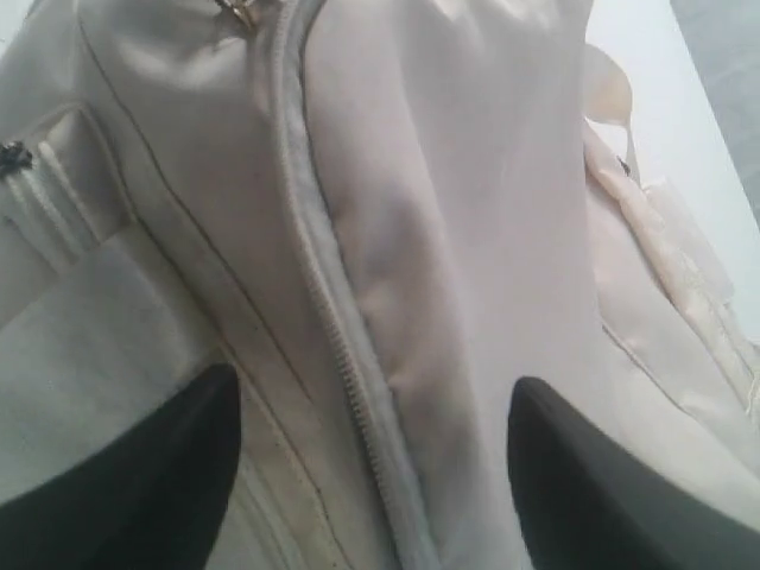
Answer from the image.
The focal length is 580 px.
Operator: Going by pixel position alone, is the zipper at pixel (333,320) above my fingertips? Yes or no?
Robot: Yes.
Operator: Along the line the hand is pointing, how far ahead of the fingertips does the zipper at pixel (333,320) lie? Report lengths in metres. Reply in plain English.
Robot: Counting only the direction the gripper points, the zipper at pixel (333,320) is ahead of the jaw tips by 0.009 m.
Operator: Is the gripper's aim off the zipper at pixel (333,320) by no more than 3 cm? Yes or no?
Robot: Yes.
